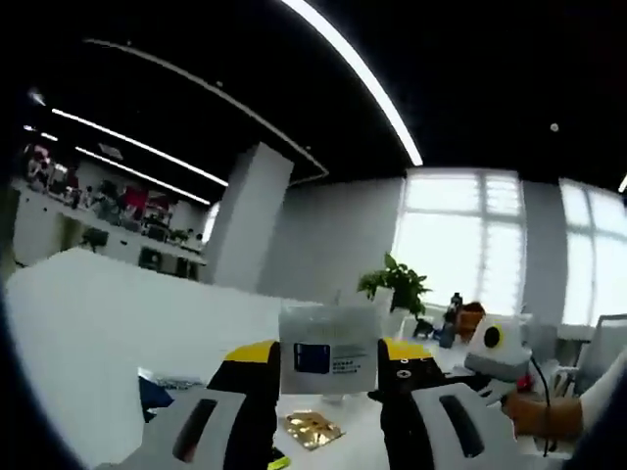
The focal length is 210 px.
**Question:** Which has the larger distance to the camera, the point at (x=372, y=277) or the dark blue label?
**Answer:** point at (x=372, y=277)

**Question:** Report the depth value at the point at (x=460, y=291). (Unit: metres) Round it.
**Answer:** 2.0

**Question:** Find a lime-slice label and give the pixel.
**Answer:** not found

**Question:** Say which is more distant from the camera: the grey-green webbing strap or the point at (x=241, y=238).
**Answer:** grey-green webbing strap not visible

